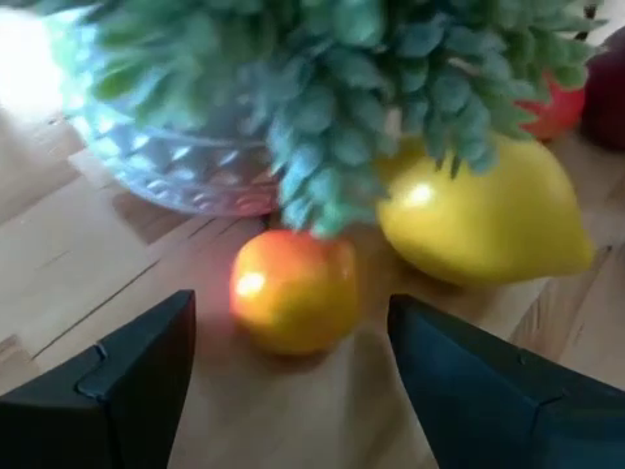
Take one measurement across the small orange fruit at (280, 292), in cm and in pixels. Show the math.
Physical span ~ 3.2 cm
Opposite edges: (229, 292), (361, 292)
Span in the image = 361 - 229 = 132 px
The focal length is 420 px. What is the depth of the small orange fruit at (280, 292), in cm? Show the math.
Distance = focal length * physical span / span in the image = 420 * 3.2 / 132 = 10.2 cm
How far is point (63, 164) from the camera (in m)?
0.133
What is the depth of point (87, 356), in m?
0.068
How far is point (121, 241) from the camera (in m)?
0.122
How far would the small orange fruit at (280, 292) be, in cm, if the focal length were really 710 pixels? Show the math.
Distance = focal length * physical span / span in the image = 710 * 3.2 / 132 = 17.2 cm
